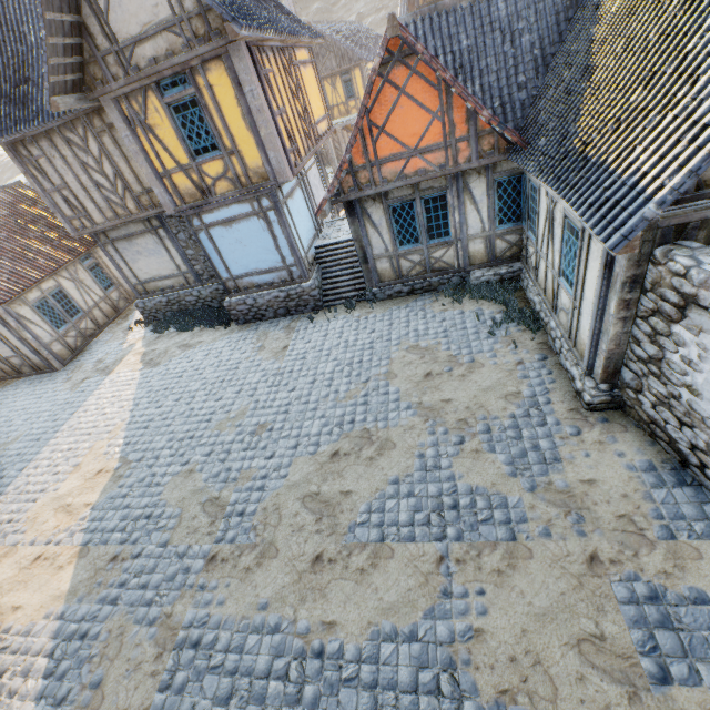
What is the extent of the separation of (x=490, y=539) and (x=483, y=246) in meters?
7.70

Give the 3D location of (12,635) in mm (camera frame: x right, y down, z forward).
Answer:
(-6014, 4922, 6238)

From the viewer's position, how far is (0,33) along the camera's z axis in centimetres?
1018

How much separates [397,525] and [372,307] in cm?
681

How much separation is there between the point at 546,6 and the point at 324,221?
8.81 m

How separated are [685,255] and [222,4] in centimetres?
912

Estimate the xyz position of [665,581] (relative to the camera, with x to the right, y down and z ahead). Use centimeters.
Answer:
(389, 284, 445)

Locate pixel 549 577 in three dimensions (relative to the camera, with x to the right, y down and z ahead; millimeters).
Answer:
(2631, 3006, 4797)

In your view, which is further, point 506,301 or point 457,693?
point 506,301

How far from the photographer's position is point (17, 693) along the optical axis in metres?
5.50

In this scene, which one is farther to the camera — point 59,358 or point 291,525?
point 59,358

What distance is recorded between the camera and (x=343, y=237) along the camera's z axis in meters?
12.6

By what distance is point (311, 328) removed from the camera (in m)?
11.3

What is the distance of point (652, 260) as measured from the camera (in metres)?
4.73

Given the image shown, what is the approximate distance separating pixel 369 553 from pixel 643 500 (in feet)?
13.6

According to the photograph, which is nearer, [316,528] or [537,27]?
[316,528]

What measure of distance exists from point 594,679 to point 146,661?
19.9ft

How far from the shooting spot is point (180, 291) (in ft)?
46.6

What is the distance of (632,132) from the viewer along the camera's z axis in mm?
4668

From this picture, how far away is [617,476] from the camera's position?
553 cm

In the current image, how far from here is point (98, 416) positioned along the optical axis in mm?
10773

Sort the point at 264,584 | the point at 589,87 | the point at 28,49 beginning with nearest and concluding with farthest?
the point at 264,584, the point at 589,87, the point at 28,49

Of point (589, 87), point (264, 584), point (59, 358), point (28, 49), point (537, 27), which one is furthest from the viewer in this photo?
point (59, 358)
